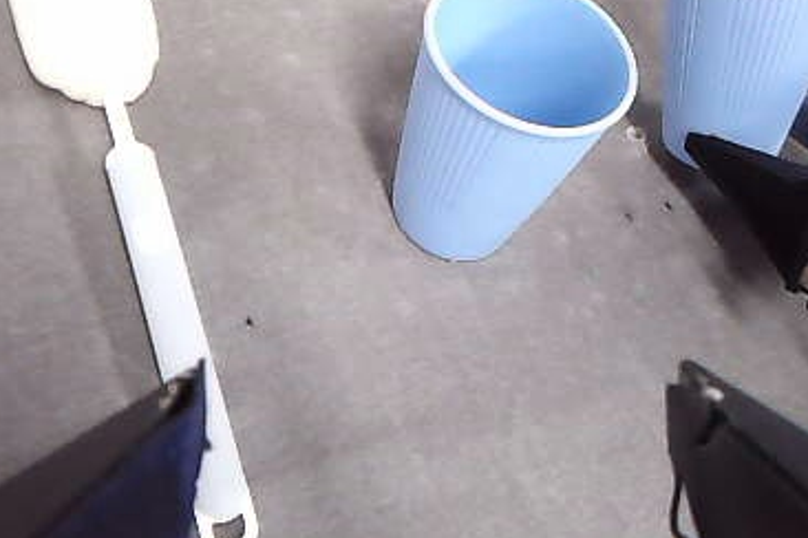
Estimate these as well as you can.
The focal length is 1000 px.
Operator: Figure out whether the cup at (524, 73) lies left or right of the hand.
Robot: Should be right.
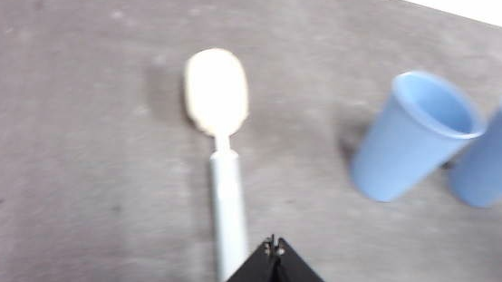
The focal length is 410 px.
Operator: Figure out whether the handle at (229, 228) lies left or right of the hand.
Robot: Should be left.
